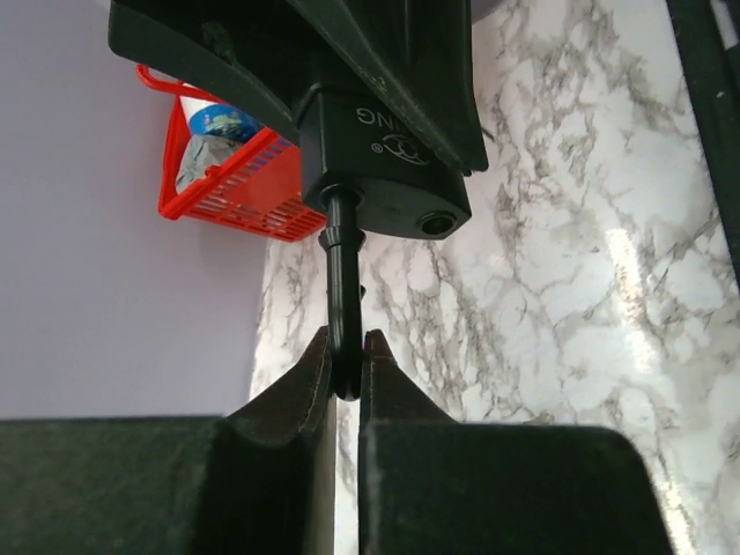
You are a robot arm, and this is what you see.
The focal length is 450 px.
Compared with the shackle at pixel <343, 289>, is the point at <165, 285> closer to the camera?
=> no
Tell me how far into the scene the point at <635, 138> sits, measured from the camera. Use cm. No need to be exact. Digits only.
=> 48
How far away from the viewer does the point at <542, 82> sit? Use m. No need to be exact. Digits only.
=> 0.58
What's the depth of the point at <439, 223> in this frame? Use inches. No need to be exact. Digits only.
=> 6
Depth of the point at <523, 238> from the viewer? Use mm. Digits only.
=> 535
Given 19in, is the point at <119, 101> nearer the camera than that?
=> no
